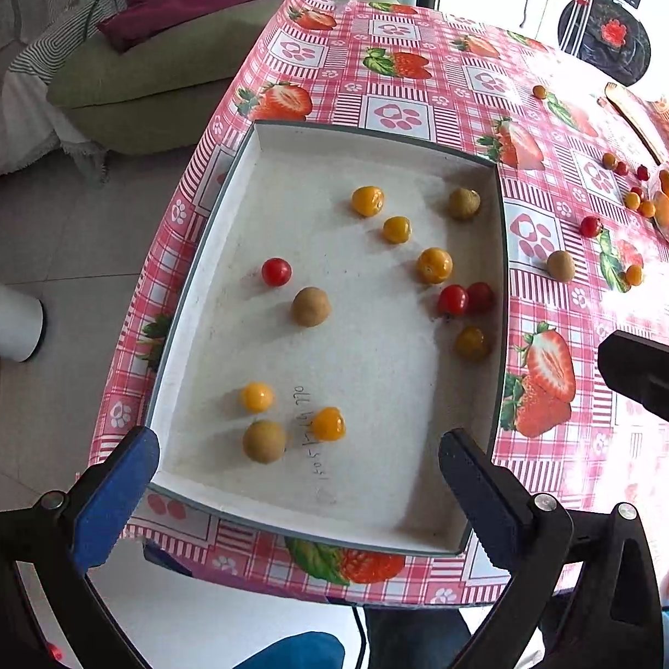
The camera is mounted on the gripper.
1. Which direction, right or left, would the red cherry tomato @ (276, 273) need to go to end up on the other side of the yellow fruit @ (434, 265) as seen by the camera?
Right
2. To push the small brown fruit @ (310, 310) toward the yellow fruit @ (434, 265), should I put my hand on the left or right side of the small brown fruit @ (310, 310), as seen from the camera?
Left
